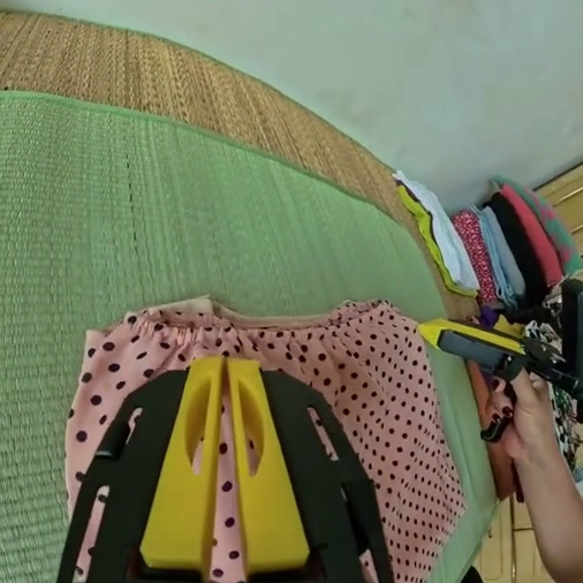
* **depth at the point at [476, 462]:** 55.9 cm
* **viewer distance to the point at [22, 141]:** 21.5 cm
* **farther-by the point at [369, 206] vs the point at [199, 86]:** 20.4 cm
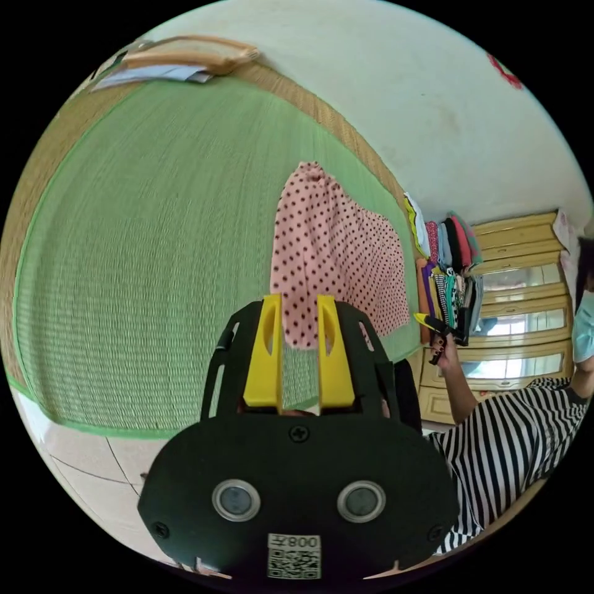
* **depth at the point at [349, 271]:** 32.4 cm
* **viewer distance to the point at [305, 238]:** 24.9 cm
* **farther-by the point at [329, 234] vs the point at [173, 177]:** 13.8 cm
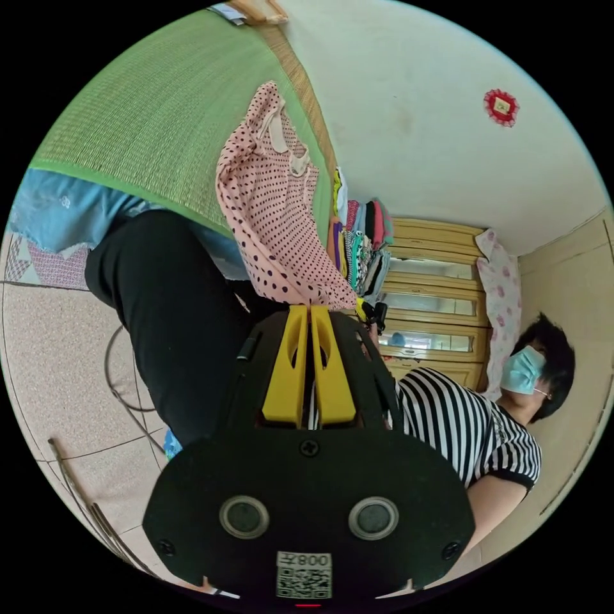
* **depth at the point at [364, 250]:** 93.0 cm
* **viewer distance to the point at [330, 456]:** 4.5 cm
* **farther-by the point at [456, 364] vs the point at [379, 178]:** 30.3 cm
